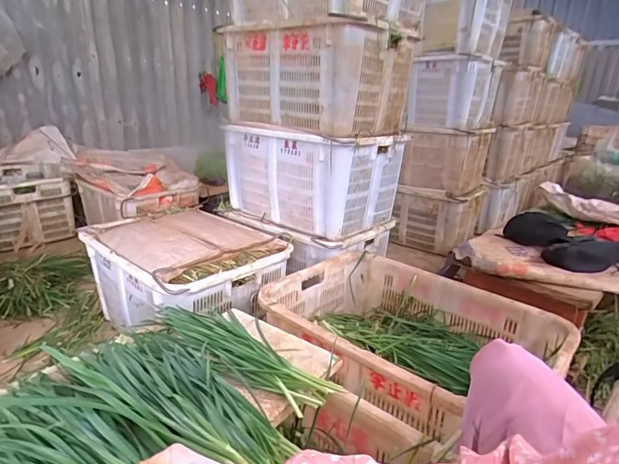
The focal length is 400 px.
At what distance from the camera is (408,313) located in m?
1.280

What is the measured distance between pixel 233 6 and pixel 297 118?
24.10 inches

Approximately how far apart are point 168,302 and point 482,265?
3.027ft

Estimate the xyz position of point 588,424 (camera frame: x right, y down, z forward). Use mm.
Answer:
(342, 236, 486)

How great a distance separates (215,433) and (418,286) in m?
0.895

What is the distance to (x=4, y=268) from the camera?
5.603ft

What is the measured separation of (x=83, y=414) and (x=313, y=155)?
3.460 feet

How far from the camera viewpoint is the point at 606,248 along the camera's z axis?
1380 millimetres

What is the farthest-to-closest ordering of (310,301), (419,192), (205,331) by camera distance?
(419,192) > (310,301) > (205,331)

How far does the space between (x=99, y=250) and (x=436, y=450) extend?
4.003 feet

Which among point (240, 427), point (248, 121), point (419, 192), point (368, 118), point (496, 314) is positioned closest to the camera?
point (240, 427)

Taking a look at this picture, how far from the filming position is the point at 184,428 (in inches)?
18.34

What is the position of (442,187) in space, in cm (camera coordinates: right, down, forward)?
(86.6, -29.0, 257.9)

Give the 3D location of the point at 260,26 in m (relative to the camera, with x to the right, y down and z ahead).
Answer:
(-0.191, -0.794, 1.529)

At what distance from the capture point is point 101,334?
5.007 feet

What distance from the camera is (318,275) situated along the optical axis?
1.279m

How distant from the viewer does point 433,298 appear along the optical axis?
1220 mm

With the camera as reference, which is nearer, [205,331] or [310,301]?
[205,331]

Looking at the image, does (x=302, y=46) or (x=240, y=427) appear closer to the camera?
(x=240, y=427)

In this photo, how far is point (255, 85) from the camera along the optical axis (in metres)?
1.571

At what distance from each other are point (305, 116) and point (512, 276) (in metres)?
0.872

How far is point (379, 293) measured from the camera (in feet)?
4.497

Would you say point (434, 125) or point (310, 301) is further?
point (434, 125)
